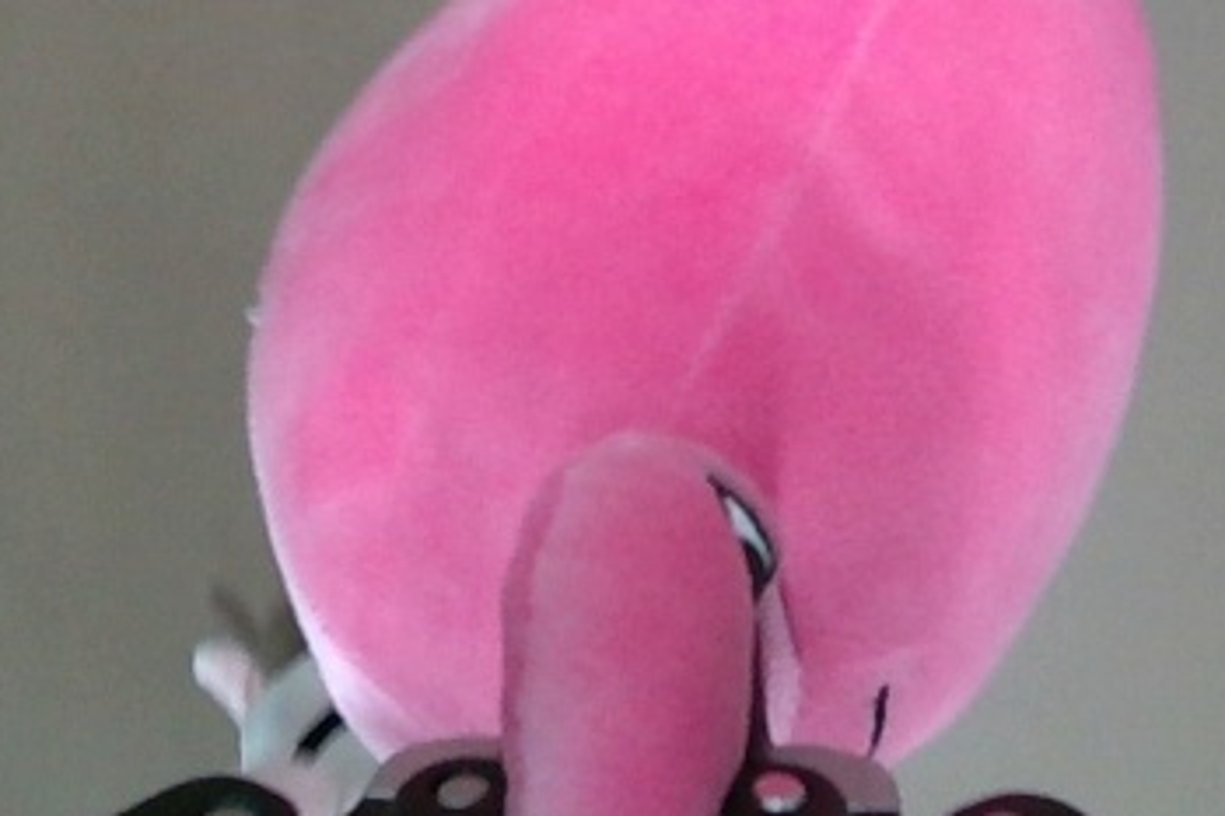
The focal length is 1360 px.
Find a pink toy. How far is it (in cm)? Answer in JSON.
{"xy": [750, 197], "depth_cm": 20.2}
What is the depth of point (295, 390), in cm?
20.4
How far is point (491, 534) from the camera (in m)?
0.18
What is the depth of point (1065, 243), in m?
0.22
